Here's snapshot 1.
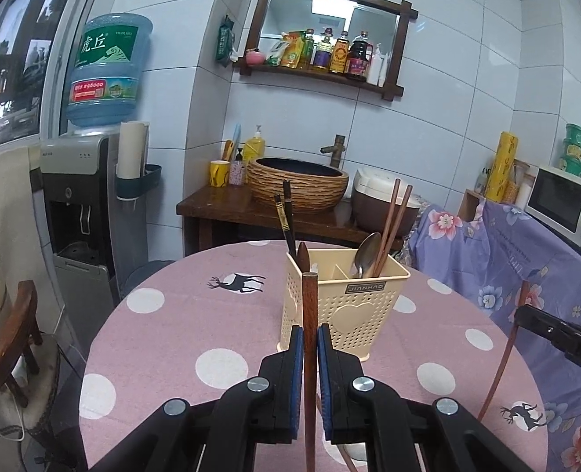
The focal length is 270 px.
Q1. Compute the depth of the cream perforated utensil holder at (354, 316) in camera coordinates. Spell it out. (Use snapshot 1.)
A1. thirty centimetres

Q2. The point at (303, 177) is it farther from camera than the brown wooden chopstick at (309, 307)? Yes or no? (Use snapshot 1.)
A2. yes

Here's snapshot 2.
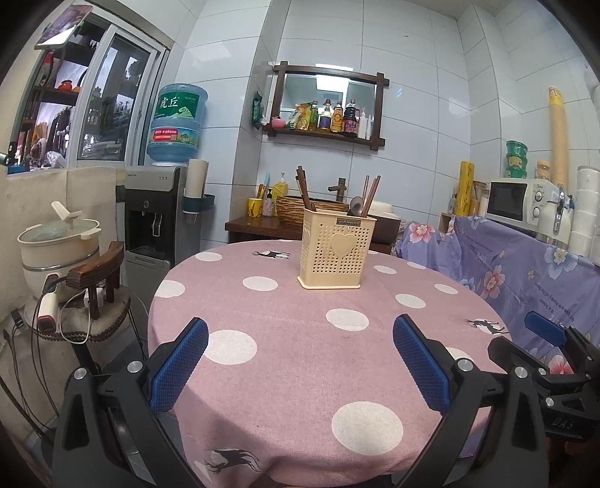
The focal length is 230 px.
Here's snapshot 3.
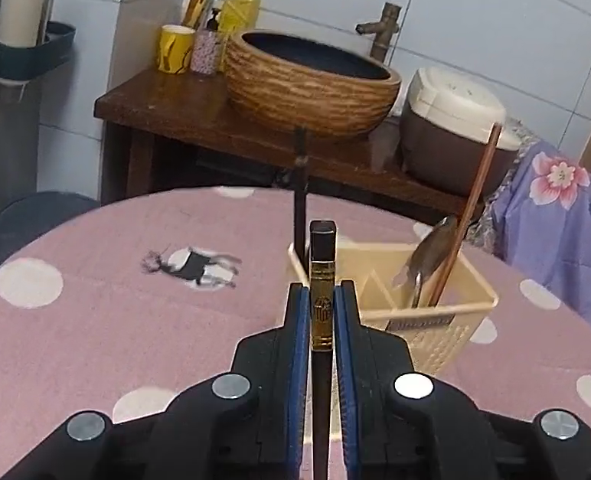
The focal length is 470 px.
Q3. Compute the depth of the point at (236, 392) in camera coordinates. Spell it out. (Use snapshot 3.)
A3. eight centimetres

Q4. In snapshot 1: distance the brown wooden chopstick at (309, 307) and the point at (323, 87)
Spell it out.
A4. one hundred twenty-four centimetres

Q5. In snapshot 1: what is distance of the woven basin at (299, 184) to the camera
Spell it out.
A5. eighty-six centimetres

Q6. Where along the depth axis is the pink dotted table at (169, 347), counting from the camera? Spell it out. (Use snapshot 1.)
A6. thirty-three centimetres

